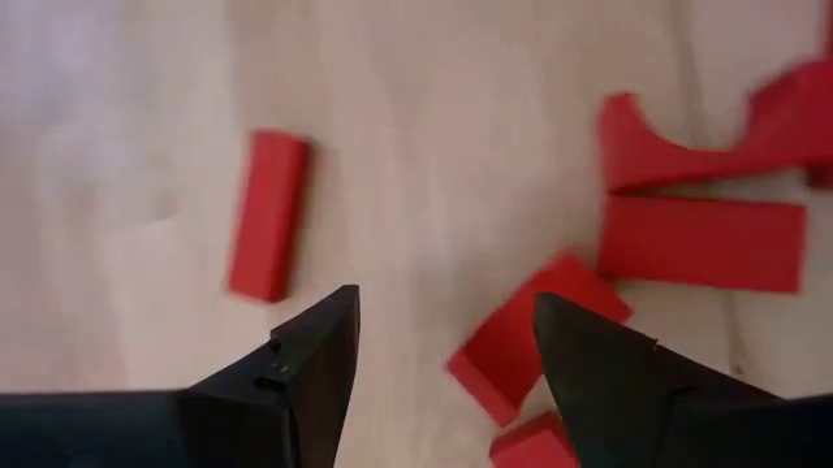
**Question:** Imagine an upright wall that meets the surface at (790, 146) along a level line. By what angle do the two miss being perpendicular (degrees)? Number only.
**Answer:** 25

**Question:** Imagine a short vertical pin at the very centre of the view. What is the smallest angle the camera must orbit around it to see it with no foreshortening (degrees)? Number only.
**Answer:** 74

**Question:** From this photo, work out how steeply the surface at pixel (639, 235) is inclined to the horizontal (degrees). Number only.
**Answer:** 3

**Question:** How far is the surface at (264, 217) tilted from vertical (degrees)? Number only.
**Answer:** 89

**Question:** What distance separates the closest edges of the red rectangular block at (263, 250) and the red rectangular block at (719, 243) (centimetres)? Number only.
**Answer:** 12.4

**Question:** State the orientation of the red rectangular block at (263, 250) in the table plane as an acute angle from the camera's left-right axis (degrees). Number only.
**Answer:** 78

